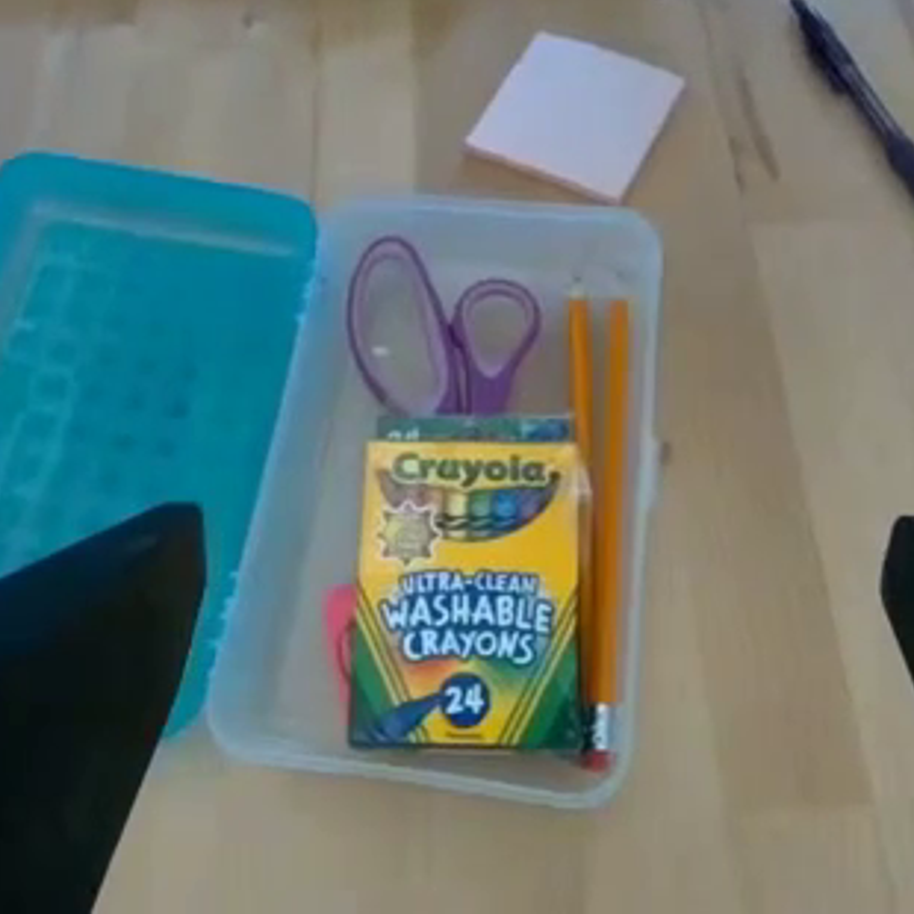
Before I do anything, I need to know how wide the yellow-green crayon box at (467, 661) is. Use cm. around 6.9cm
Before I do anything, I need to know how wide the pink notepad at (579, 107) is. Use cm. around 7.7cm
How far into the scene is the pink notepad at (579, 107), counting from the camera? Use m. around 0.435m
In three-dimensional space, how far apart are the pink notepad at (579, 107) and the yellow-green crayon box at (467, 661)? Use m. around 0.262m
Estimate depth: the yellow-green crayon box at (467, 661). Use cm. around 29.0cm
